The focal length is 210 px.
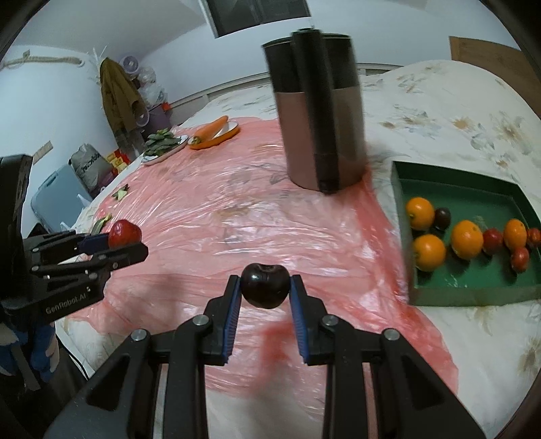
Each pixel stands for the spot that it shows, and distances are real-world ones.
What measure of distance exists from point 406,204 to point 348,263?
0.339 feet

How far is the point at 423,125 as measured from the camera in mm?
390

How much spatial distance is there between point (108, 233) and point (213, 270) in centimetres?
12.0

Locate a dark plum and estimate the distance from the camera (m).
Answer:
(265, 285), 0.108 m

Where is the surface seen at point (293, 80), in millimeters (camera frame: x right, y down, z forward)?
(36, -183, 212)

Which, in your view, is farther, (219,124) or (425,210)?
(219,124)

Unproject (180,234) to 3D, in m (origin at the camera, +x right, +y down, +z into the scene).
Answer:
(-0.122, 0.012, 0.285)

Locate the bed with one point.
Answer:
(440, 111)

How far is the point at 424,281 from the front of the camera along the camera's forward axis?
0.158 meters

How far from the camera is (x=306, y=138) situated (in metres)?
0.268

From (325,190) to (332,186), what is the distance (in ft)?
0.043

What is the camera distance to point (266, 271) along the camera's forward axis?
112 mm

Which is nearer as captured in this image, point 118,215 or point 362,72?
point 118,215

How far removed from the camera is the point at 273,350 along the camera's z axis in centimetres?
14.2

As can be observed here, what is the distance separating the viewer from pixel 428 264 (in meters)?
0.149

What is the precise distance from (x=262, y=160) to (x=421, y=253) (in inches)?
12.98

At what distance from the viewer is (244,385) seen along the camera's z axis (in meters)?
0.125

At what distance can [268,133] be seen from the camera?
0.491 meters

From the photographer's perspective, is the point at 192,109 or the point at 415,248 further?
the point at 192,109
